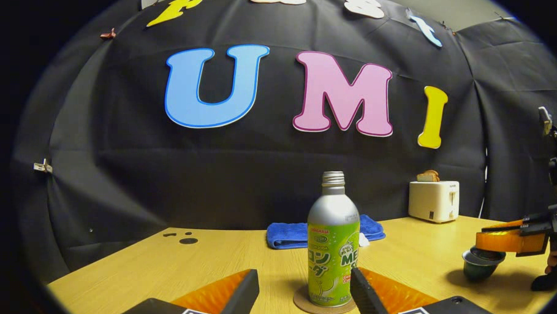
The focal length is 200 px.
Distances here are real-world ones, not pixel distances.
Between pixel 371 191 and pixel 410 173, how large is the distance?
197 millimetres

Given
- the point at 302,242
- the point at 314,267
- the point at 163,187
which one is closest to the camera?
the point at 314,267

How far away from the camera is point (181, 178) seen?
1.767 ft

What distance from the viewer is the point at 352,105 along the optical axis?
56.1cm

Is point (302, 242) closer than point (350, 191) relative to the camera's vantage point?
Yes

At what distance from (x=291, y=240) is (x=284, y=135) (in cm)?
31.9

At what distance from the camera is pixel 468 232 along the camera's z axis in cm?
33.2

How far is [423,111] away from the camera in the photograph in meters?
0.608

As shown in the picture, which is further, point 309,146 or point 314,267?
point 309,146

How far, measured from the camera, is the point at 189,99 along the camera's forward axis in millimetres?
519

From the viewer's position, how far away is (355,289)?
10.2cm

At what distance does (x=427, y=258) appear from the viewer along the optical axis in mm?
265

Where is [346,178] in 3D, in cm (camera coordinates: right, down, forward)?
(21.4, 7.4, 59.7)

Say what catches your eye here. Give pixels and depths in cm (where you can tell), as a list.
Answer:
- round coaster [323,306]: 17.4 cm
- dark lid [482,255]

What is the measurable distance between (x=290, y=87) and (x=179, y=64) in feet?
1.245

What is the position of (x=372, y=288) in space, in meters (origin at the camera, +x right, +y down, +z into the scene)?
(0.055, 0.091, 0.086)

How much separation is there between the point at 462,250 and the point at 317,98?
599mm

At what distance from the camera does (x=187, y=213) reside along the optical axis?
55.7cm
